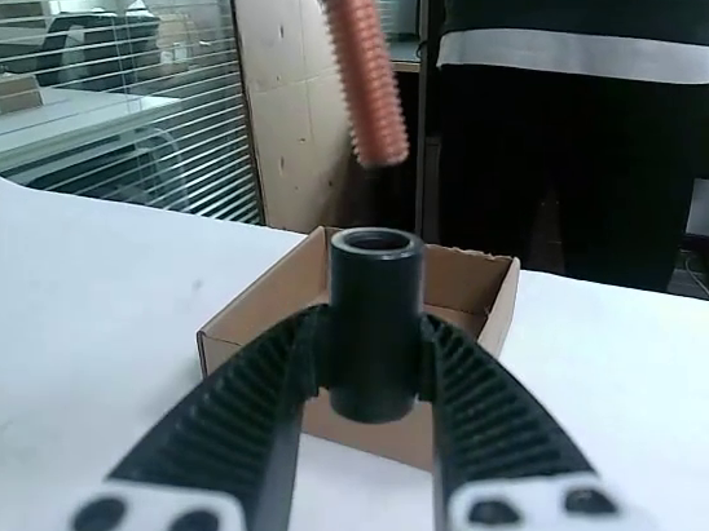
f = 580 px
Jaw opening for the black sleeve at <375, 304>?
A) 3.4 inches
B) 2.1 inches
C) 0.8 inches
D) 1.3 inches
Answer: C
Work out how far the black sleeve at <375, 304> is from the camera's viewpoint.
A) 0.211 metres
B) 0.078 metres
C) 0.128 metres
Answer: C
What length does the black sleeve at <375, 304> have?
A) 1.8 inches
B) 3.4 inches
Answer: A
